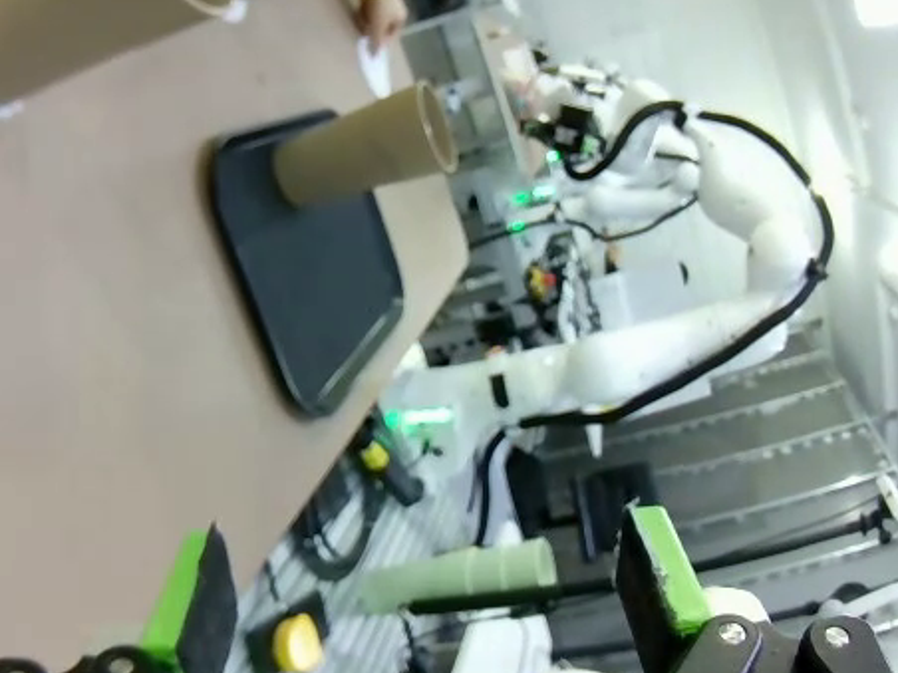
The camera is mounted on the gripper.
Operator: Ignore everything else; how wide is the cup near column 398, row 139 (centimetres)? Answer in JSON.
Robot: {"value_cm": 7.1}
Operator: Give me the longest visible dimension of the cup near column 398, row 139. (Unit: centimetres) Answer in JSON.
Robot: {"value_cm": 17.3}
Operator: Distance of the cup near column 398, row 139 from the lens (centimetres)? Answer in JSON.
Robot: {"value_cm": 62.0}
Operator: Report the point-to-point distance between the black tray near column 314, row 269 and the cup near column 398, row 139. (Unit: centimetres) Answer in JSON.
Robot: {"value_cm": 16.3}
